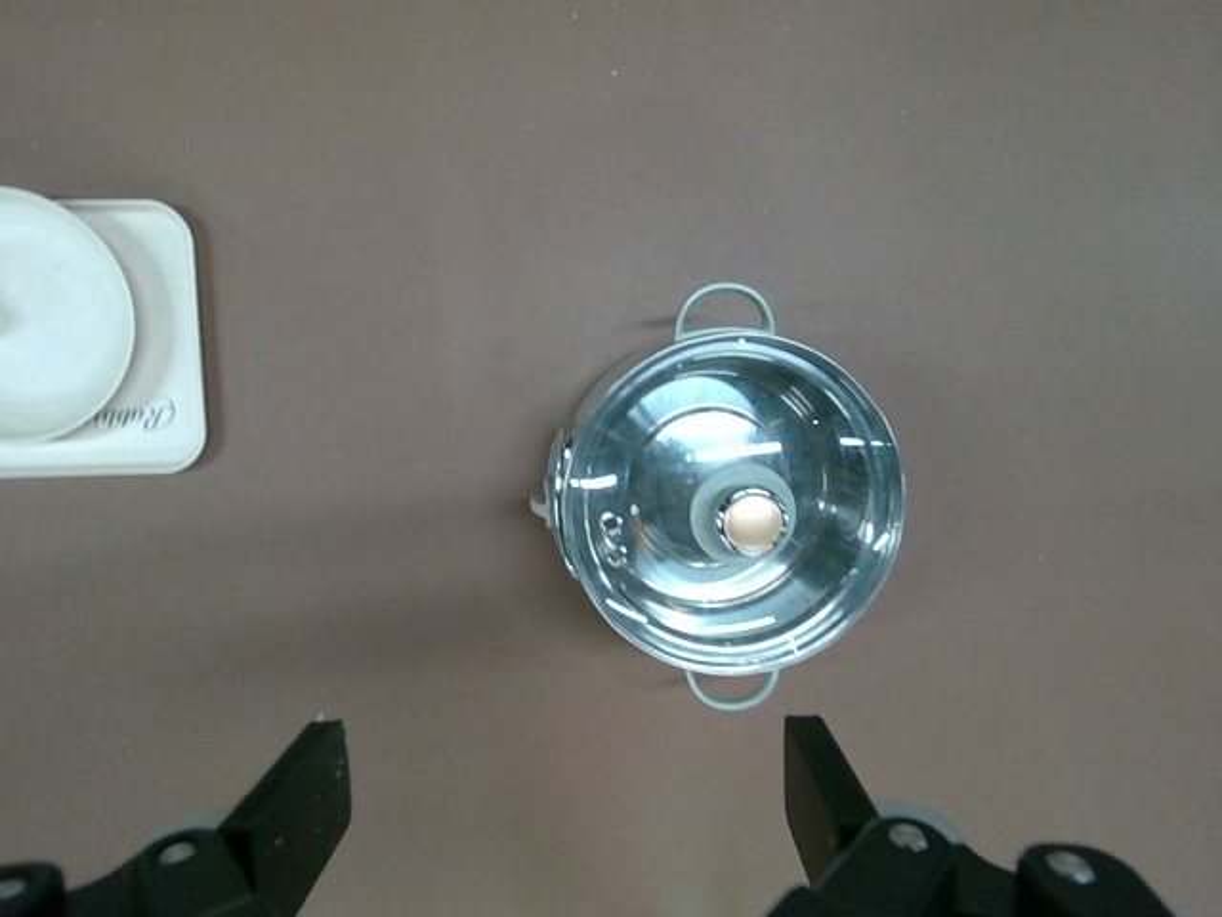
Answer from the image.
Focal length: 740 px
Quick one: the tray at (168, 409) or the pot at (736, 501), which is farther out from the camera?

The tray

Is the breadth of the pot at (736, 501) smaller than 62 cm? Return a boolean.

True

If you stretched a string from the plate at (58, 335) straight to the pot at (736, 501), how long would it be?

Around 56.1 cm

